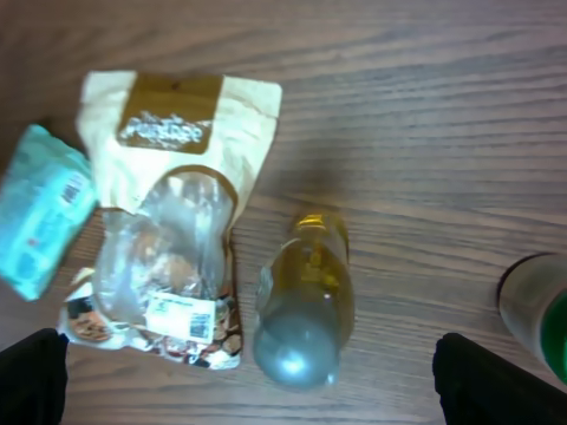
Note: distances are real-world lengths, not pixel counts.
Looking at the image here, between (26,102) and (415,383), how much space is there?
1.285 feet

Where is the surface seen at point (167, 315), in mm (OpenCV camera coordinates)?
(-86, 76, 276)

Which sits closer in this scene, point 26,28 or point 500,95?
point 500,95

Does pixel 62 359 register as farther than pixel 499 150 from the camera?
No

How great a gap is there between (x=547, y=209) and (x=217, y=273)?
231mm

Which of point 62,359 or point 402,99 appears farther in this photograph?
point 402,99

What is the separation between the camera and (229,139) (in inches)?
10.51

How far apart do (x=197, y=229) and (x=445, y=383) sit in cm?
20.6

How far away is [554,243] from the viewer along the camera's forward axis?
0.270 m

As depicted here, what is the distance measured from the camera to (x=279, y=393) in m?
0.312

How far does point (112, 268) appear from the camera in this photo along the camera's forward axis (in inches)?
10.83

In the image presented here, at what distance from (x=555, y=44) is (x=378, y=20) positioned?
113 mm

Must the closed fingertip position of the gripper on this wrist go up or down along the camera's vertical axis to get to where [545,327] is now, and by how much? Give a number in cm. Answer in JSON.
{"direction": "down", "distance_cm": 2.8}

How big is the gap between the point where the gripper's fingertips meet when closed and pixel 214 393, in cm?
26.1

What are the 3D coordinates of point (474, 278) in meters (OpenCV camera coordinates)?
(0.135, 0.047, 0.280)

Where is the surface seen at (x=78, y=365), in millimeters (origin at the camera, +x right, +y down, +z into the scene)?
(-188, 140, 337)

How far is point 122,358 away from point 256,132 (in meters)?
0.230

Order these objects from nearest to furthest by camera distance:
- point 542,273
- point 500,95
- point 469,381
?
point 469,381 → point 542,273 → point 500,95

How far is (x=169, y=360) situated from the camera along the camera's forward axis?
32.4cm

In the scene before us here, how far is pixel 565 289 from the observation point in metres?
0.216

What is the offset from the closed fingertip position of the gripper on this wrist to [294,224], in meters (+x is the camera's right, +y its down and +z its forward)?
(0.014, -0.025, 0.198)

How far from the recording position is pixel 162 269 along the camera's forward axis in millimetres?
278

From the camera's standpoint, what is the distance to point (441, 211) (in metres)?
0.278

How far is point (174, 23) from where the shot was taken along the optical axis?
0.945ft

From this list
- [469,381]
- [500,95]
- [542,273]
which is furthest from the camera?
[500,95]

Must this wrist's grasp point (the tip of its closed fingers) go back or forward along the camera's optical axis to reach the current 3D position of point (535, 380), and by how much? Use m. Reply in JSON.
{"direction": "back", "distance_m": 0.021}

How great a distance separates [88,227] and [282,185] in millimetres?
173
